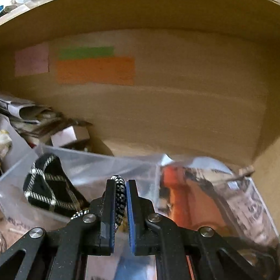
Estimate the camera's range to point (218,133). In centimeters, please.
about 36.3 centimeters
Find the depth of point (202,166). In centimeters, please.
about 40.4 centimeters
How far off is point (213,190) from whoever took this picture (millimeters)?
about 361 millimeters
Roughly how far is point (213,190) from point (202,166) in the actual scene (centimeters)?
about 6.9 centimeters
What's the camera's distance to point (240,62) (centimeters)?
about 28.7 centimeters
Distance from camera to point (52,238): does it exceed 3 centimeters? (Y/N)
Y
